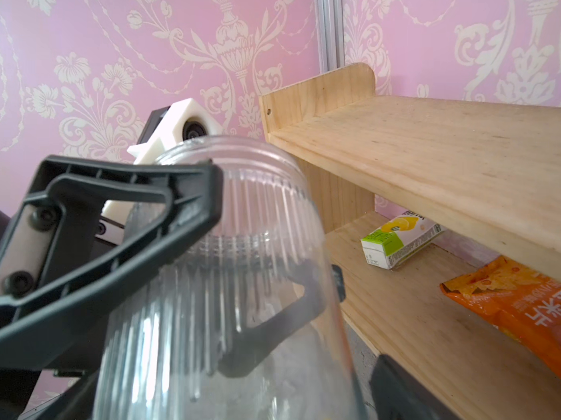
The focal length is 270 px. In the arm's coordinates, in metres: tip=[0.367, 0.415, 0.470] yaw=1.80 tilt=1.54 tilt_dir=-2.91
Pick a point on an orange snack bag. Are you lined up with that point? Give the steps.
Orange snack bag: pixel (542, 327)
Going straight down, the gripper lands at: (243, 371)
Offset right in the image ~ 0.263 m
Offset up in the image ~ 0.129 m
Image right, in the arm's axes = (cos(yaw), sin(yaw)) = (cos(1.80), sin(1.80)) = (-0.227, 0.974)
Image up, in the arm's axes = (-sin(yaw), cos(yaw)) = (-0.974, -0.227)
Move = offset right * image right + offset up * image up = 0.263 * (-0.227, 0.974) + 0.129 * (-0.974, -0.227) = (-0.185, 0.227) m
New position = tip + move = (0.367, 0.415) + (-0.185, 0.227) = (0.182, 0.642) m
Length of the move = sqrt((-0.185)**2 + 0.227**2) = 0.293 m
Lined up (within 0.02 m)? 0.293 >= 0.02, so no
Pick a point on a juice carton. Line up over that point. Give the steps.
Juice carton: pixel (397, 244)
Going straight down, the gripper lands at: (243, 371)
Offset right in the image ~ 0.199 m
Offset up in the image ~ 0.280 m
Image right, in the arm's axes = (cos(yaw), sin(yaw)) = (cos(1.80), sin(1.80)) = (-0.227, 0.974)
Image up, in the arm's axes = (-sin(yaw), cos(yaw)) = (-0.974, -0.227)
Move = offset right * image right + offset up * image up = 0.199 * (-0.227, 0.974) + 0.280 * (-0.974, -0.227) = (-0.318, 0.130) m
New position = tip + move = (0.367, 0.415) + (-0.318, 0.130) = (0.049, 0.545) m
Length of the move = sqrt((-0.318)**2 + 0.130**2) = 0.344 m
Lined up before moving (within 0.02 m)? 0.344 >= 0.02, so no
